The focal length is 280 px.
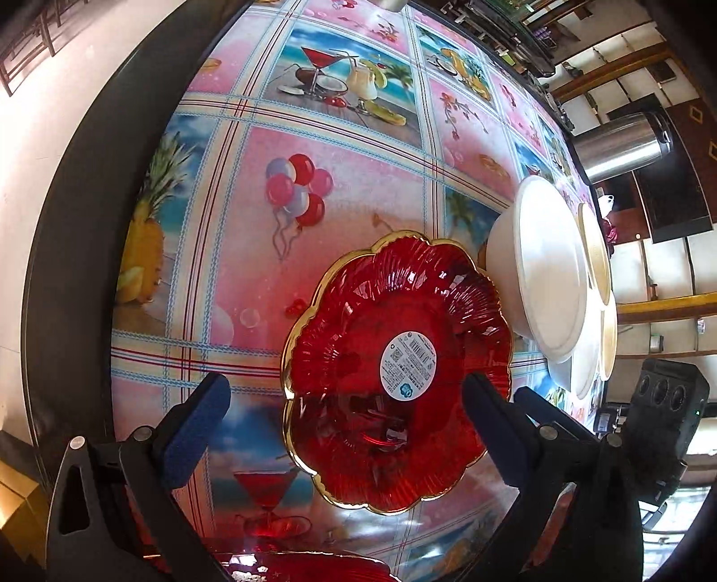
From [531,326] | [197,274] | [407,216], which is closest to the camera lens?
[197,274]

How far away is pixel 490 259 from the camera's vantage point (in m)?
0.178

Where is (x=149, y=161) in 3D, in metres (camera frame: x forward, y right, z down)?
(0.110, -0.106, -0.072)

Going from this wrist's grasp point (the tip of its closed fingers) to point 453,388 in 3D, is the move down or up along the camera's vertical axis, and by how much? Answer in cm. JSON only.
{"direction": "down", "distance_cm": 3.2}

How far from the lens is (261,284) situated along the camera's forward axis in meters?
0.132

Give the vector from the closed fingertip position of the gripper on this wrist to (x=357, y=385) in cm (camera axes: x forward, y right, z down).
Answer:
(1.6, 0.7, 1.6)

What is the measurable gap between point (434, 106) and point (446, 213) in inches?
4.61

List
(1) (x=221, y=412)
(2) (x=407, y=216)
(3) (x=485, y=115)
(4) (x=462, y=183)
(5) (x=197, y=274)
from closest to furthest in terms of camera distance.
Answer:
(1) (x=221, y=412), (5) (x=197, y=274), (2) (x=407, y=216), (4) (x=462, y=183), (3) (x=485, y=115)

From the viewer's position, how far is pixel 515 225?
0.143 meters

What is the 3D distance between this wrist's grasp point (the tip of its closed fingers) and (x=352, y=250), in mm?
64

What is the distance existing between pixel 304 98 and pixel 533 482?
8.64 inches

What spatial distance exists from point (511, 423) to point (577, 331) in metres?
0.194

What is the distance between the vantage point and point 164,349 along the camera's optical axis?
0.108 m

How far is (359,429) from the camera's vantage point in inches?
5.67

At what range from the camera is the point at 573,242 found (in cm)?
19.5

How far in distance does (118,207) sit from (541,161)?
478mm

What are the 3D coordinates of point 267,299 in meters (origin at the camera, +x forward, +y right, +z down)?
(0.132, -0.038, 0.003)

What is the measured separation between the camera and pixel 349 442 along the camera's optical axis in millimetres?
141

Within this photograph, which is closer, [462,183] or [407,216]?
[407,216]

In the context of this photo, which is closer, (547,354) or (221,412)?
(221,412)

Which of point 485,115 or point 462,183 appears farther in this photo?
point 485,115

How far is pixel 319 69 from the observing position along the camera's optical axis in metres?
0.158

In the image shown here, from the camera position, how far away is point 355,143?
0.532 ft

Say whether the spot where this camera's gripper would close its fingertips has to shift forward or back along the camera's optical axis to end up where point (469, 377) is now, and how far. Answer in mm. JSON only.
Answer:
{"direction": "back", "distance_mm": 30}

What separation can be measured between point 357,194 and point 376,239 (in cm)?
3.0

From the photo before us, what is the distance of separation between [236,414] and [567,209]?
29.5cm

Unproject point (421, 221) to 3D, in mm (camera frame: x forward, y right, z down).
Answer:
(177, 52, -48)
